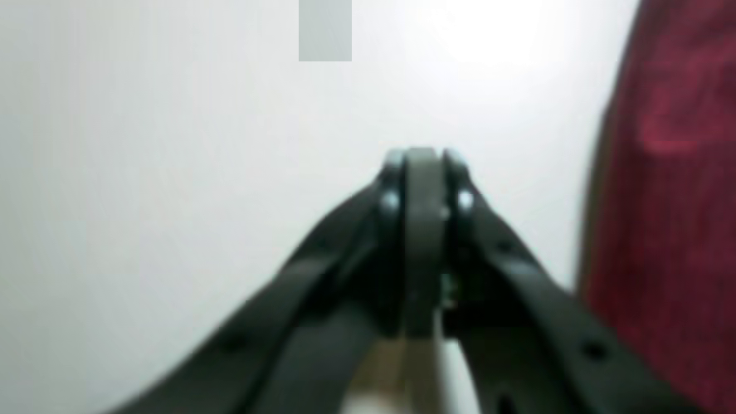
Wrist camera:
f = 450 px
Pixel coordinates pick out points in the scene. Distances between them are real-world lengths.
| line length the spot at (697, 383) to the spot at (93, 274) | 168 mm. |
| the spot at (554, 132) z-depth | 122 mm. |
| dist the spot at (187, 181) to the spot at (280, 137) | 30 mm. |
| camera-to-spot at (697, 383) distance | 107 mm. |
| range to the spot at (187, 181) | 136 mm. |
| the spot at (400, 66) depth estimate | 130 mm. |
